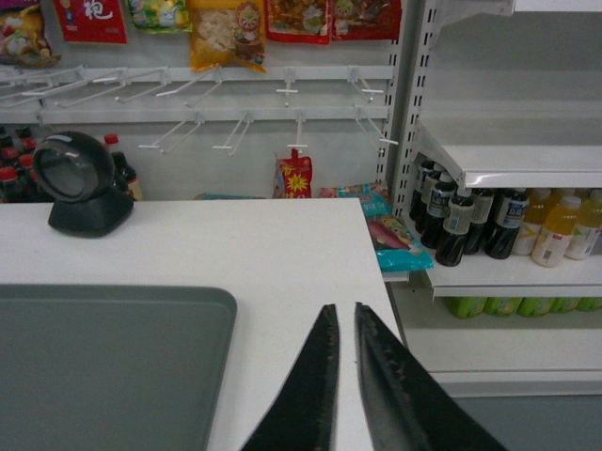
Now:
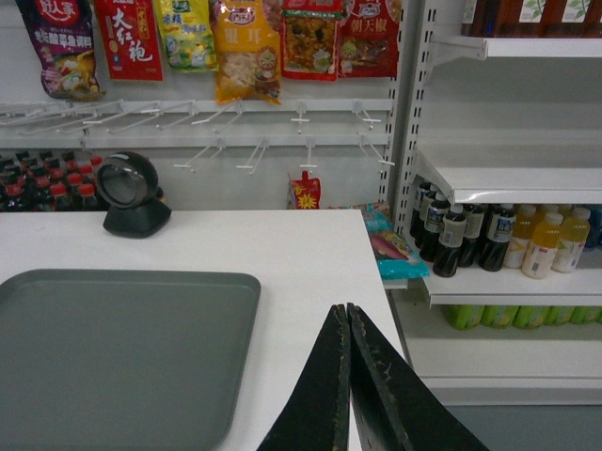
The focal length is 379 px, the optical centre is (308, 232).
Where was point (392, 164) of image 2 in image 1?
[393, 143]
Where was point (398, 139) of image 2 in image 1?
[398, 112]
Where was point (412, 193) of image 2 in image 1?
[413, 172]
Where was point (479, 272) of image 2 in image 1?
[485, 260]
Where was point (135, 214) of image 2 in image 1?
[86, 209]
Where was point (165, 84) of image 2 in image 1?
[130, 47]
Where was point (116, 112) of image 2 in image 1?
[74, 81]
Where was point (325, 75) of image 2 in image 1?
[317, 37]
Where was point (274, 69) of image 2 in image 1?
[257, 29]
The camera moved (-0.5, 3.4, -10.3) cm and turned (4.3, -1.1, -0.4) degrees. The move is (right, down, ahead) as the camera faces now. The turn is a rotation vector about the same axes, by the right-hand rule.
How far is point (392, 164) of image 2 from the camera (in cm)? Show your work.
Match in image 1: (393, 143)
Lens distortion: small
Without the rotation = (393, 143) rotated by (-4.3, 1.1, 0.4) degrees = (400, 173)
Shift in y = 173 − 164 = 9 px, too small to triangulate
Depth by eye ≈ 111.0 cm
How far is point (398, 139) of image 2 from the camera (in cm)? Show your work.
Match in image 1: (398, 112)
Lens distortion: small
Without the rotation = (398, 112) rotated by (-4.3, 1.1, 0.4) degrees = (405, 143)
Shift in x = 405 − 398 = 7 px, too small to triangulate
Depth by eye ≈ 110.4 cm
